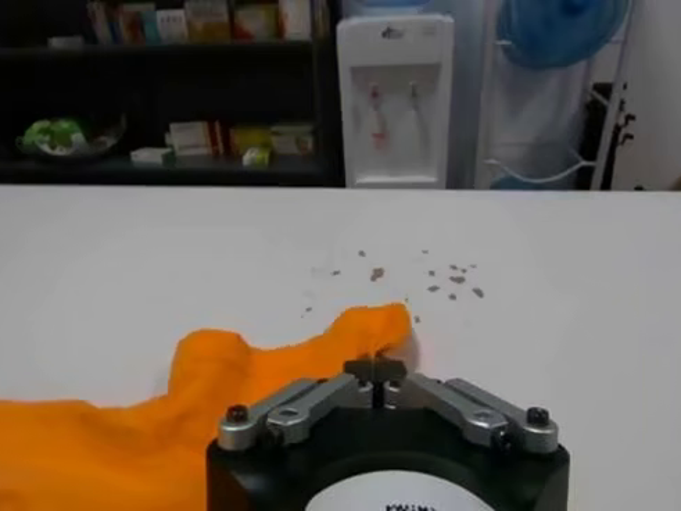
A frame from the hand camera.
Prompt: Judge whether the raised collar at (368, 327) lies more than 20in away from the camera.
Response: nope

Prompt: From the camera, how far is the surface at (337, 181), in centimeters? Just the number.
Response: 155.7

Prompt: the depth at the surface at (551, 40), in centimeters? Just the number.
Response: 107.0

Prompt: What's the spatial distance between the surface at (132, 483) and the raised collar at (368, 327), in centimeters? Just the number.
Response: 14.3

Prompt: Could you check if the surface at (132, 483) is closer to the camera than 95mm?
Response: nope

